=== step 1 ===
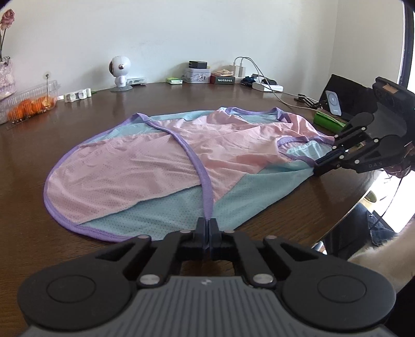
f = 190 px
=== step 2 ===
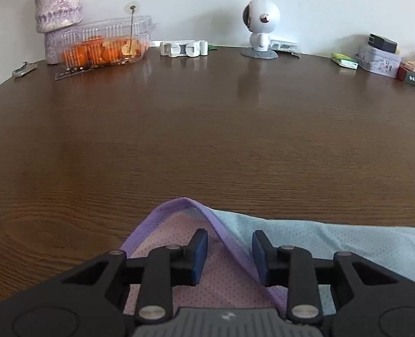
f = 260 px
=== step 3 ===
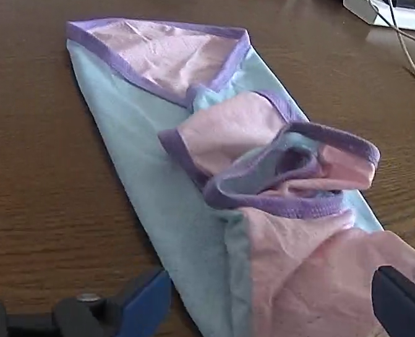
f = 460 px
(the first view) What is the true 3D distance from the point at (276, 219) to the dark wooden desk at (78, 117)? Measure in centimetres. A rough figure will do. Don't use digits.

Forty-seven centimetres

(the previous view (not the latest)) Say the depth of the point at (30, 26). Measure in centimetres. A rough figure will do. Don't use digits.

Fifty-eight centimetres

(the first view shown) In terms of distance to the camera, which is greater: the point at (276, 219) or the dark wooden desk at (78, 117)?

The dark wooden desk at (78, 117)

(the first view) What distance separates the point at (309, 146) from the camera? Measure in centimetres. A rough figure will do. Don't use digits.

Thirty-three centimetres

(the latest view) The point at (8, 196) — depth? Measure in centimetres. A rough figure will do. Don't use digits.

Twenty-three centimetres

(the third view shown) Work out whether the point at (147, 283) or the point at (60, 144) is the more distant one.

The point at (60, 144)

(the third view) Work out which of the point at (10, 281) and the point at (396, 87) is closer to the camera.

The point at (10, 281)

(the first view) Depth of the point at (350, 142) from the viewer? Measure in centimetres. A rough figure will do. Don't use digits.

Twenty-four centimetres

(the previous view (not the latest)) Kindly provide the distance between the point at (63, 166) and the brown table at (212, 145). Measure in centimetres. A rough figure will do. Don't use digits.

Sixteen centimetres

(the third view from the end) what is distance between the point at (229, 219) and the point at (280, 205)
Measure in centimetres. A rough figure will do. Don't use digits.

Seven centimetres

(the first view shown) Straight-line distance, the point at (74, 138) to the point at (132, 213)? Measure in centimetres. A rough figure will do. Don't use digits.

Twenty-three centimetres

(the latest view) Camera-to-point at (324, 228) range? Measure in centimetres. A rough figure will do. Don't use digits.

Twenty centimetres

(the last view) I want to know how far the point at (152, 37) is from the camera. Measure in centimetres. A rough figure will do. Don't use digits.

Thirty-eight centimetres

